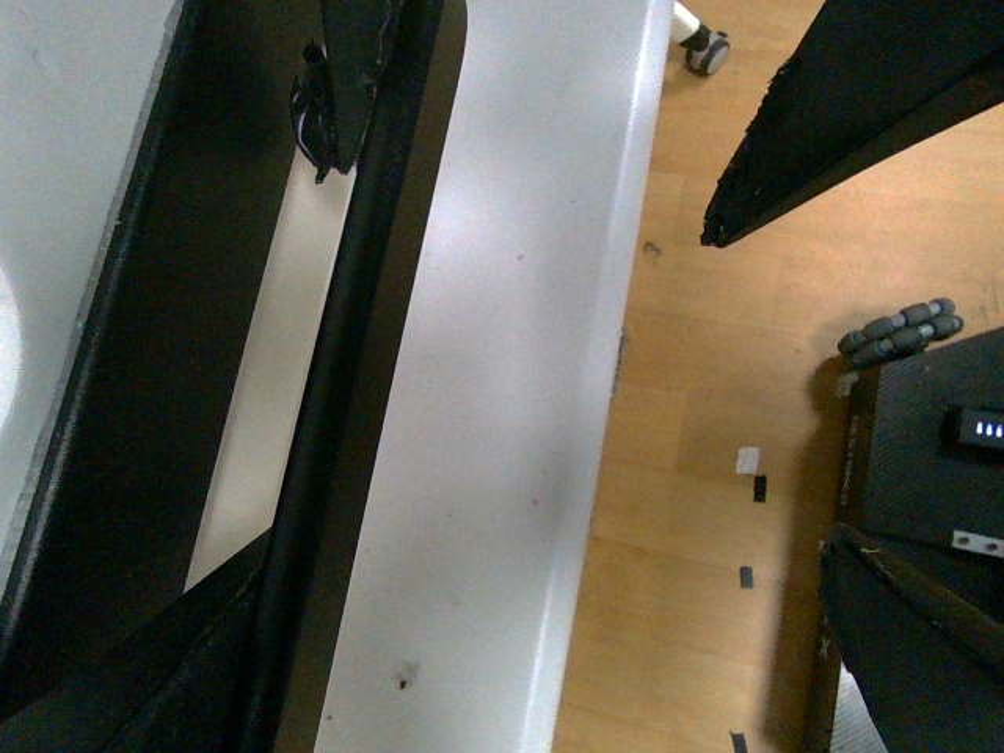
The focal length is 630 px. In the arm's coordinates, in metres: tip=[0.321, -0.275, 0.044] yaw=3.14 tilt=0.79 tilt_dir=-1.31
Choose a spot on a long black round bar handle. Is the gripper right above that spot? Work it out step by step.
Long black round bar handle: at (314, 471)
Spot straight below the gripper: (648, 532)
Error right in the image: about -0.025 m
Error up in the image: about 0.004 m
Image right, in the arm's axes = (cos(yaw), sin(yaw)) = (cos(3.14), sin(3.14)) = (-1.000, 0.002)
Image up, in the arm's axes = (-sin(yaw), cos(yaw)) = (-0.002, -1.000)
Move = error right * image right + error up * image up = -0.025 * (-1.000, 0.002) + 0.004 * (-0.002, -1.000) = (0.025, -0.004) m
Target = tip + move = (0.321, -0.275) + (0.025, -0.004) = (0.346, -0.279) m
Length of the move = sqrt(0.025^2 + (-0.004)^2) = 0.025 m
Lined up (within 0.02 m)? 0.025 >= 0.02, so no
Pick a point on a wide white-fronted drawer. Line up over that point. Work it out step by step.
Wide white-fronted drawer: at (487, 408)
Spot straight below the gripper: (648, 532)
Error right in the image: about -0.048 m
Error up in the image: about 0.045 m
Image right, in the arm's axes = (cos(yaw), sin(yaw)) = (cos(3.14), sin(3.14)) = (-1.000, 0.002)
Image up, in the arm's axes = (-sin(yaw), cos(yaw)) = (-0.002, -1.000)
Move = error right * image right + error up * image up = -0.048 * (-1.000, 0.002) + 0.045 * (-0.002, -1.000) = (0.048, -0.045) m
Target = tip + move = (0.321, -0.275) + (0.048, -0.045) = (0.369, -0.320) m
Length of the move = sqrt(0.048^2 + (-0.045)^2) = 0.066 m
Lined up to begin with (within 0.02 m)? 0.066 >= 0.02, so no
